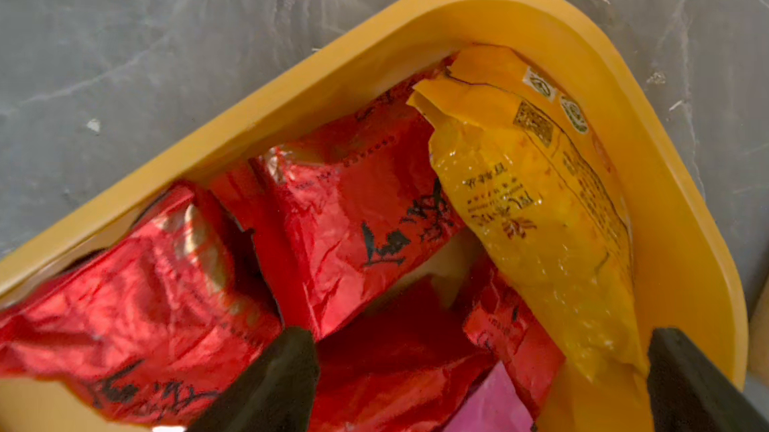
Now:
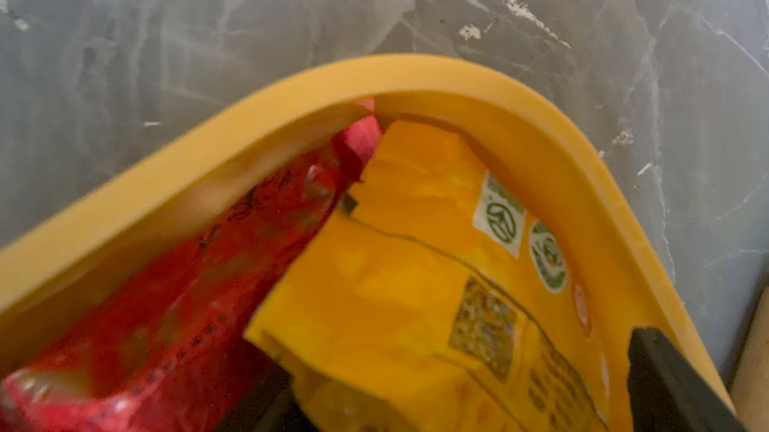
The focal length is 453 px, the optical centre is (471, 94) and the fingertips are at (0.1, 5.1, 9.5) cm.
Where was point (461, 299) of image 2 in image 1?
[518, 108]
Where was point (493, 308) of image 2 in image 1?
[538, 118]
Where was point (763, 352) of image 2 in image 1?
out of view
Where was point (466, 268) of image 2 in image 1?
[520, 97]
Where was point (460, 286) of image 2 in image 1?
[517, 103]
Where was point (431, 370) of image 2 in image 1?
[505, 129]
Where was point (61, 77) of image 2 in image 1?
[264, 17]
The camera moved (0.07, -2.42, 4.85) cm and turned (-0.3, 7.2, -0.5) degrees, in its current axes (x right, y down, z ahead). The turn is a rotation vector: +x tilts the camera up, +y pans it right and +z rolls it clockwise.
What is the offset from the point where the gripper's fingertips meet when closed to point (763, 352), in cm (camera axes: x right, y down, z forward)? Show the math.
In image 1: out of view, so can't triangulate
Estimated depth ≈ 19.0 cm
Right of the camera ≈ 12.3 cm
Down from the camera ≈ 10.1 cm
Offset = (right, down, depth) - fingertips = (12.3, 10.1, 19.0) - (0.1, 5.1, 9.5) = (12.2, 5.0, 9.5) cm
Between the fingers? no
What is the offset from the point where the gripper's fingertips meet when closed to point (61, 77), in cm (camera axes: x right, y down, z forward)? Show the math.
In image 1: (264, 17)
Lens distortion: small
Without the rotation = (264, 17) rotated by (0.3, -7.2, 0.5) degrees = (191, 7)
Shift in x = 191 - 61 = 130 px
Pixels from centre = 191 - 471 = -280 px
Depth = (focal length · move right - pixels from centre · move ahead) / shift = (453 · 0.07 - (-280) · 4.85) / 130 = (31.71 - (-1358)) / 130 = 1389.71 / 130 = 10.7 cm
Right of the camera = (x - centre x) · depth / focal length = (61 - 471) · 10.7 / 453 = -9.7 cm
Down from the camera = (y - centre y) · depth / focal length = (77 - 94) · 10.7 / 453 = -0.4 cm
Offset = (right, down, depth) - fingertips = (-9.7, -0.4, 10.7) - (0.1, 5.1, 9.5) = (-9.8, -5.5, 1.2) cm
Between the fingers? no
